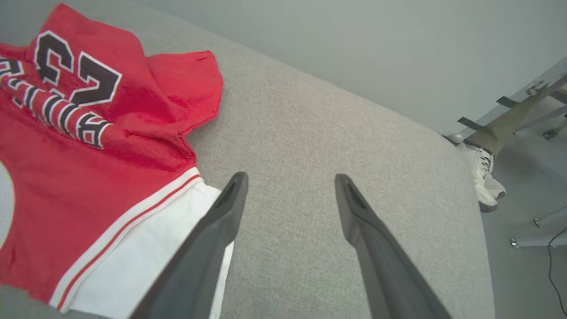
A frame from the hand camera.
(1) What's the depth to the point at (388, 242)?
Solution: about 6.8 cm
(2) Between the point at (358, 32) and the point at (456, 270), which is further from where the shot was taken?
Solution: the point at (358, 32)
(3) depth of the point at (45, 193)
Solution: about 19.2 cm
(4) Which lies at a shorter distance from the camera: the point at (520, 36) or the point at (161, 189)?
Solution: the point at (161, 189)
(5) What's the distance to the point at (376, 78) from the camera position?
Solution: about 57.2 cm
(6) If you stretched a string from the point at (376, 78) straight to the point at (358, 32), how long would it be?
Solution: about 13.0 cm
